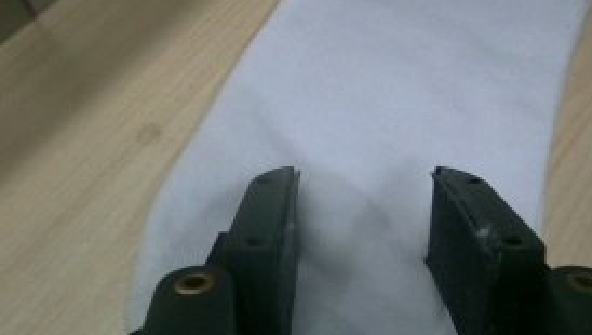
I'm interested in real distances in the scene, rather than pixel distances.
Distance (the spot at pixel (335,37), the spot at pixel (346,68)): 1.1 centimetres
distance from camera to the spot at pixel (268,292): 7.0 centimetres
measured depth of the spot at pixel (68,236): 11.3 centimetres
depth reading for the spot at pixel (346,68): 13.2 centimetres
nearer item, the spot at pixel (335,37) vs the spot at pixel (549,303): the spot at pixel (549,303)
